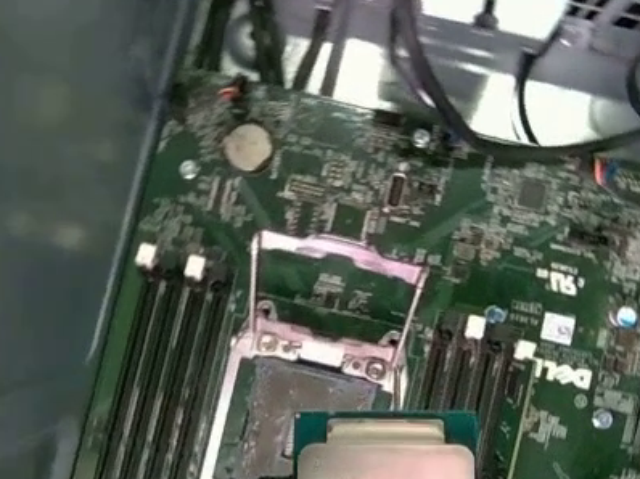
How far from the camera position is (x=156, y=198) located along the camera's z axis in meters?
0.279

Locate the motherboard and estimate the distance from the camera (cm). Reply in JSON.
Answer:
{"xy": [562, 254], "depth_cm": 26.7}

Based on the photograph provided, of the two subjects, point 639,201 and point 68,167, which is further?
point 639,201

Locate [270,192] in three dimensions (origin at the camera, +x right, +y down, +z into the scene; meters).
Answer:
(-0.021, -0.020, 0.276)

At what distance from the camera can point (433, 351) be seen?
0.262 metres

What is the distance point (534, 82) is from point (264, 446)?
19.9 centimetres

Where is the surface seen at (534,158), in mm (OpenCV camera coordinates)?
(90, -34, 264)

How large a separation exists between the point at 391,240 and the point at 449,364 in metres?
0.057

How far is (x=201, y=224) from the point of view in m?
0.277

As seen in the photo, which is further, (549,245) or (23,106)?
(549,245)

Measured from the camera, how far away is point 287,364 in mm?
265

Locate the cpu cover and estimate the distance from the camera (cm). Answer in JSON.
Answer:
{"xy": [332, 248], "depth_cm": 27.3}

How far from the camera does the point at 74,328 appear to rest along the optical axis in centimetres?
24.7

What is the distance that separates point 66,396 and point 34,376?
3.3 cm

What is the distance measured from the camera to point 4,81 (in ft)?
0.544

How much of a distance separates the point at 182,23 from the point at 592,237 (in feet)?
0.651

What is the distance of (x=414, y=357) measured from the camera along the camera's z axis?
10.49 inches

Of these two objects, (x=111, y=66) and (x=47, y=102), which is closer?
(x=47, y=102)

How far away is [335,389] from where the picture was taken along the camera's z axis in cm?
26.3
